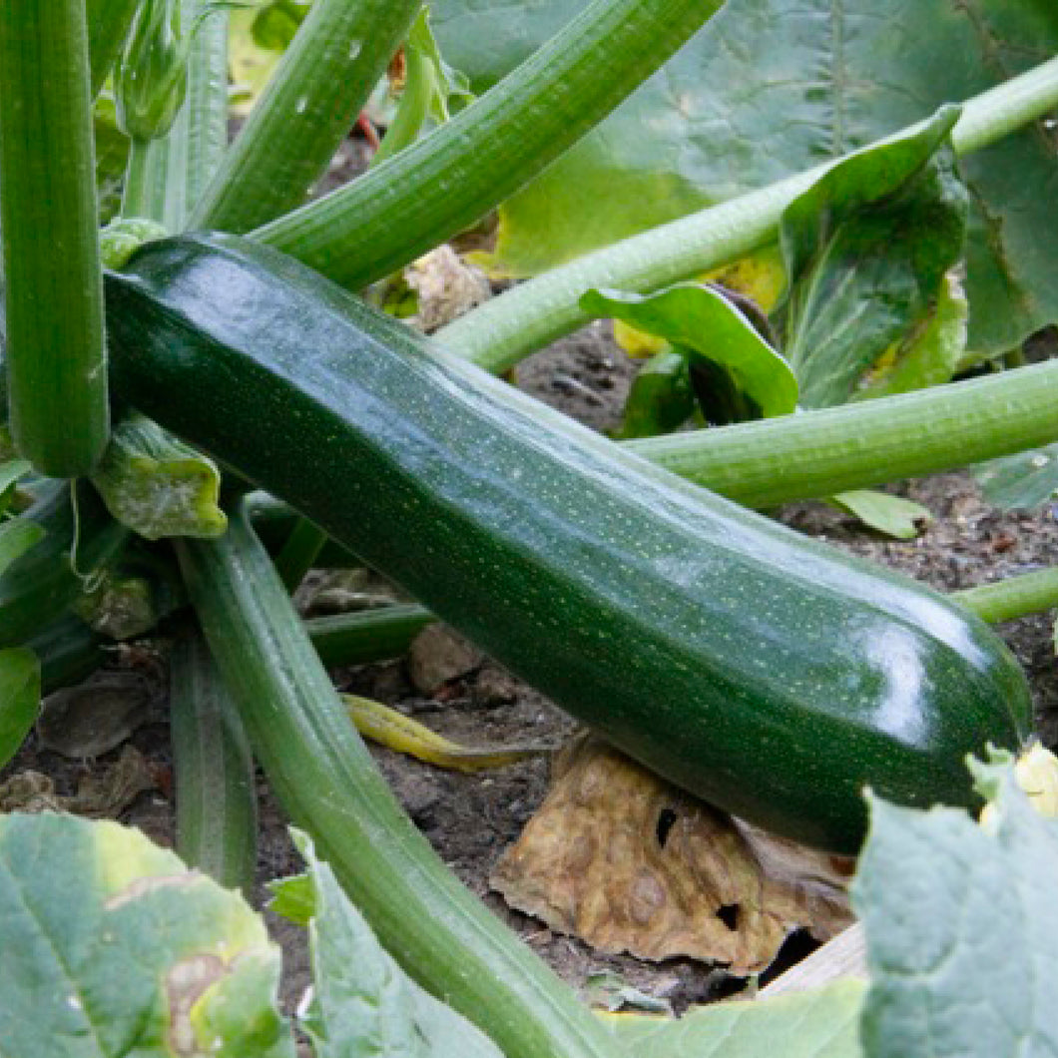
Question: Is it the dead leaf on soil at (665,867) or the green foliage at (868,258) that's closer to the camera?
Answer: the dead leaf on soil

Question: Tell me how far into the scene the zucchini at (570,552) sits, measured from the camera. Report lengths in meters.
Answer: 0.706 m

Question: How far is the green stem at (211,771) from where the picture was taken, in meters?
Answer: 0.753 m

Question: What's the camera's distance to the surface at (886,645), in meters?
Answer: 0.702 m

Question: In this picture, how far from the camera is the surface at (200,322), in meters?
Answer: 0.730 m

Question: How far from the camera would you say the surface at (217,835) is, in meters?
Answer: 0.725 m

Question: Depth estimate for the surface at (679,871), please. Report lengths in meters.
Answer: 0.743 m

